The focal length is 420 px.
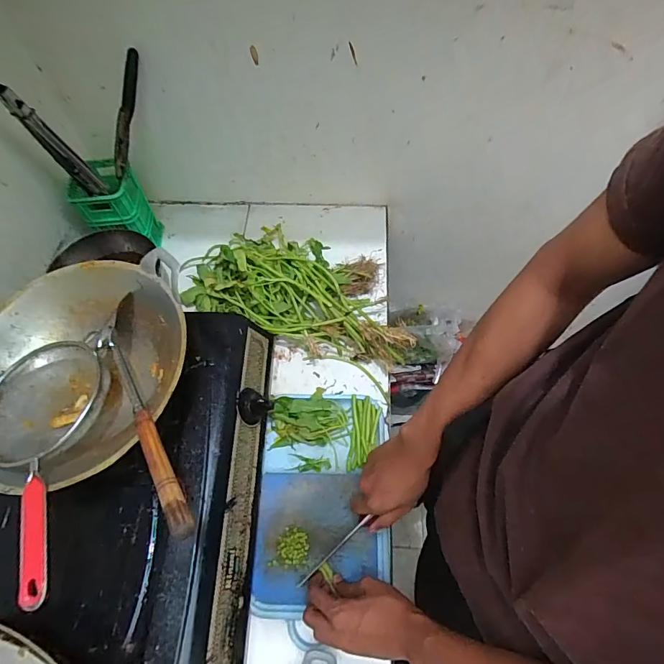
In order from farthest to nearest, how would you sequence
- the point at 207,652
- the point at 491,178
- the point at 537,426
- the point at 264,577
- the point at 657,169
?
the point at 491,178
the point at 264,577
the point at 207,652
the point at 537,426
the point at 657,169

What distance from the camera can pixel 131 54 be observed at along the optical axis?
26.57 inches

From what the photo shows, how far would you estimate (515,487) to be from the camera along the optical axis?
1.129 ft

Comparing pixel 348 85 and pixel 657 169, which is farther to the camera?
pixel 348 85

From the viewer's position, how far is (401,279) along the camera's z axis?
1.125 meters

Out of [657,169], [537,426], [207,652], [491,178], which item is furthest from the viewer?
[491,178]

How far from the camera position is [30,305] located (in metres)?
0.579

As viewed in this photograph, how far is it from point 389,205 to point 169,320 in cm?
56.6

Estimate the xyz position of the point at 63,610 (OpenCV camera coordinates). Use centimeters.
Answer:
(-30.2, 31.3, 47.3)

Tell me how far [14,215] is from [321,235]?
0.546m

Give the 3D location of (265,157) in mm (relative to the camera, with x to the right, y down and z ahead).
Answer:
(-134, -350, 845)

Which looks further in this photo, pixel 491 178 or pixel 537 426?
pixel 491 178

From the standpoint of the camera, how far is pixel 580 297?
0.392 metres

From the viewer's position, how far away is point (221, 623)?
0.497 metres

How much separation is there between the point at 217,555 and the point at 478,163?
80.9cm

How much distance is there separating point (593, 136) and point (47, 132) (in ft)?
2.990

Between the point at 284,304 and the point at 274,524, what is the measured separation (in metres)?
0.357

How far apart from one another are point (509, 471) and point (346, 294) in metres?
0.492

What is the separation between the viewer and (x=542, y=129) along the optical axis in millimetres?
757

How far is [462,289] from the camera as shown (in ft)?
3.776

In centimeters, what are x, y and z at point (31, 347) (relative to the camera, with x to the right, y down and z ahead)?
(-41.8, 2.1, 58.4)

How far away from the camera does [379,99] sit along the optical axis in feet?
2.378

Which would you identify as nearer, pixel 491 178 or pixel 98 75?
pixel 98 75
